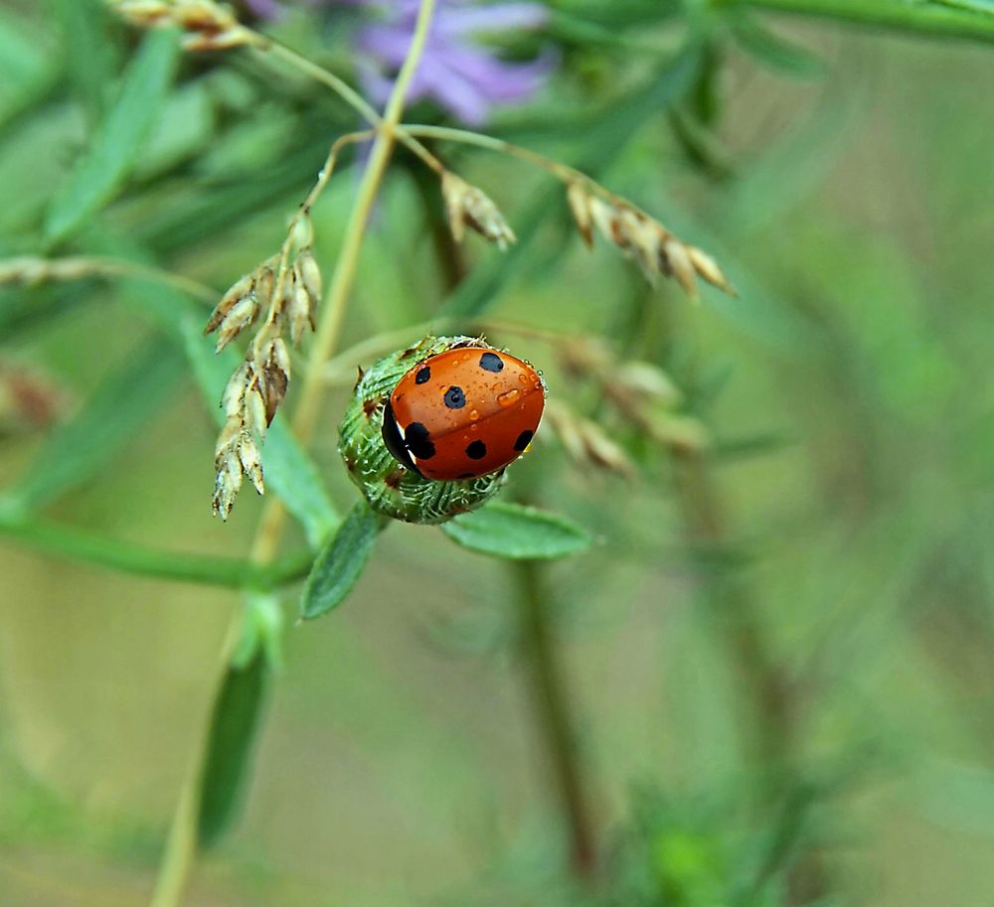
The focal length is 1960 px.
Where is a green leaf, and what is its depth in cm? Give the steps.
Location: (116, 138)
Opposite edges: (49, 245), (174, 33)
Apparent span = sqrt((174 - 49)^2 + (245 - 33)^2) = 246 px
Physical span ≈ 1.2 cm
Depth = focal length * physical span / apparent span = 1960 * 1.2 / 246 = 9.6 cm
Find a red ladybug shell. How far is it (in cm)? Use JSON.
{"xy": [462, 412], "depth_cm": 7.7}
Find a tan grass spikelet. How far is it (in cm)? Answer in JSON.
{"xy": [640, 238], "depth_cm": 8.5}
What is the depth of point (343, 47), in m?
0.110
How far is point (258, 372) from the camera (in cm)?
7.6
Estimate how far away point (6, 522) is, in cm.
10.3
